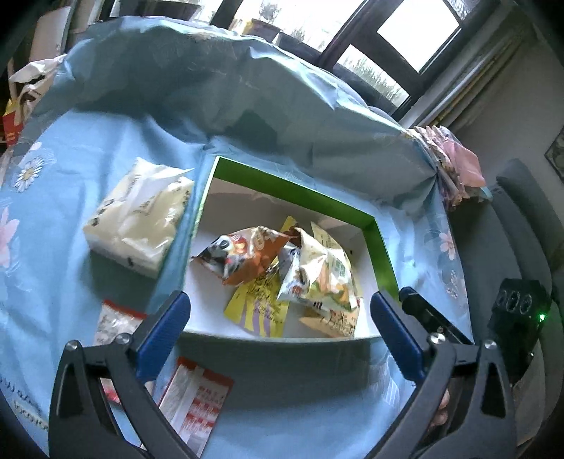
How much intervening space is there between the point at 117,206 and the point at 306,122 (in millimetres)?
411

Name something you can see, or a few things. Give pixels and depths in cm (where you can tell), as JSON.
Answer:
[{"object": "green-rimmed box", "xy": [300, 187], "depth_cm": 29.1}, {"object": "cream tissue pack", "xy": [138, 215], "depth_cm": 16.6}, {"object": "green light", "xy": [541, 317]}, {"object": "blue flowered cloth", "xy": [42, 247]}]

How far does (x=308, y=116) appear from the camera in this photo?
0.432 meters

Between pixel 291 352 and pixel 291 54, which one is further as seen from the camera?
pixel 291 54

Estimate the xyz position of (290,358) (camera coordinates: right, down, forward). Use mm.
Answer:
(9, 144, 215)

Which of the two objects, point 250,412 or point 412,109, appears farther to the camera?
point 412,109

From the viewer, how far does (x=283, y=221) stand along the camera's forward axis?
321mm

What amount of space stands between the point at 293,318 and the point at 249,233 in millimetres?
114

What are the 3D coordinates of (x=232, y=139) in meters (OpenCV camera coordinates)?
(-0.099, -0.179, 0.390)

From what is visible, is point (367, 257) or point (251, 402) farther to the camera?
point (367, 257)

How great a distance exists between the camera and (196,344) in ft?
0.586

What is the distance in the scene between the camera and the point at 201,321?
0.640ft

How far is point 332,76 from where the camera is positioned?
0.514 metres

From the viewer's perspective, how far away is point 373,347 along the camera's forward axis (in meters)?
0.272

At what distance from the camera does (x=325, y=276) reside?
21.0cm

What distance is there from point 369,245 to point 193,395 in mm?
326

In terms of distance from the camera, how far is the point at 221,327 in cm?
20.2

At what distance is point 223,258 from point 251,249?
30mm
